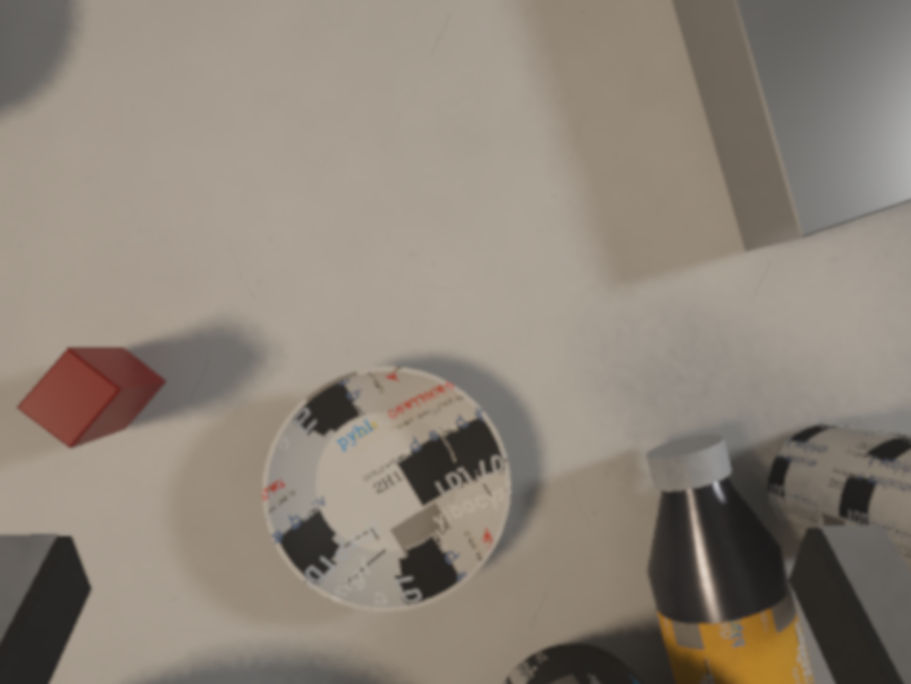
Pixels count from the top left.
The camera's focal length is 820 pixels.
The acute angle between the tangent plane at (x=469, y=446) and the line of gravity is 42 degrees.
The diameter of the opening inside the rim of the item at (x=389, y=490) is 3.5 in.
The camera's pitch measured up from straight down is 7 degrees.
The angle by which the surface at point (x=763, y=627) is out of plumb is 83 degrees.
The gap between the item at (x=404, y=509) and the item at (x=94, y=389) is 1.8 in.
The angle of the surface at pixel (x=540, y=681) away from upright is 4 degrees.
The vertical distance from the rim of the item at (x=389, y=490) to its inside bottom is 0.8 in.
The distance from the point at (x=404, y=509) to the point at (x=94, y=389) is 4.9 in.
